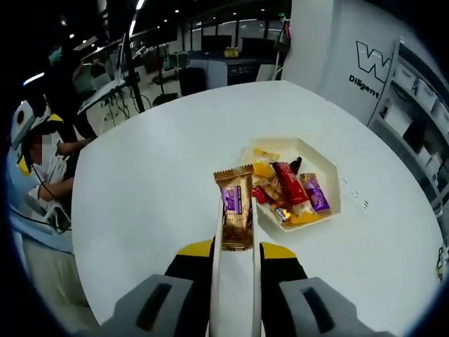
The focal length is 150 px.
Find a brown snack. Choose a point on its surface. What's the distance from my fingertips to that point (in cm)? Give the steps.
Where the fingertips would meet: at (244, 235), depth ≈ 12.8 cm
Brown snack: at (234, 182), depth ≈ 13.6 cm
Ahead = object depth - fingertip depth = 13.6 - 12.8 = 0.8 cm
Right of the fingertips ≈ -0.9 cm
Down from the fingertips ≈ -4.9 cm
Straight-line distance = √(ahead² + right² + down²) = √(0.8² + (-0.9)² + (-4.9)²) = 5.0 cm
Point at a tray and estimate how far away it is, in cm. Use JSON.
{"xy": [290, 147], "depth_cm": 32.0}
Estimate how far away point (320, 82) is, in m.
1.617
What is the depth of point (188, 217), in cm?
22.5
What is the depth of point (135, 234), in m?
0.196
